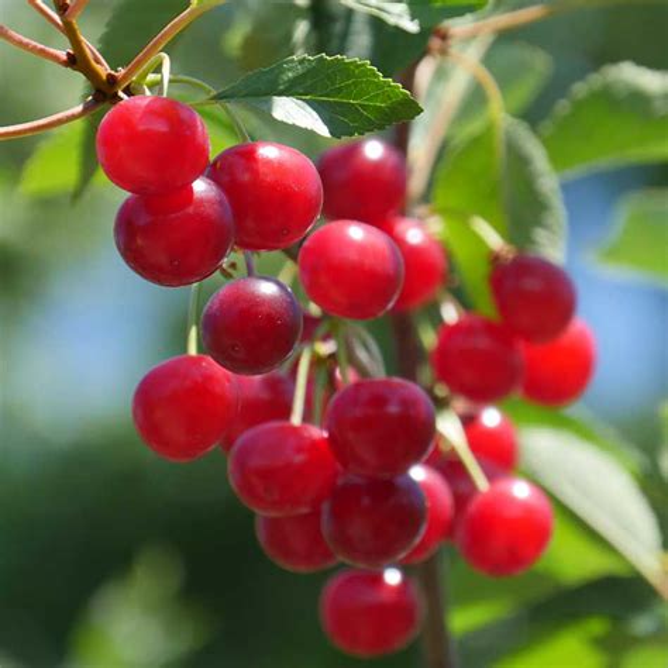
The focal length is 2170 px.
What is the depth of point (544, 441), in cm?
50.8
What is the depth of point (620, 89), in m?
0.49
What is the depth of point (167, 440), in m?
0.37
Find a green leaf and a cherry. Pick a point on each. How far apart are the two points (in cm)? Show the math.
Green leaf: at (326, 95), depth ≈ 34.0 cm
Cherry: at (175, 233), depth ≈ 33.4 cm
Difference across the image ≈ 3.2 cm
Depth difference = 34.0 − 33.4 = 0.6 cm
Total distance = √(difference across the image² + depth difference²) = √(3.2² + 0.6²) = 3.3 cm
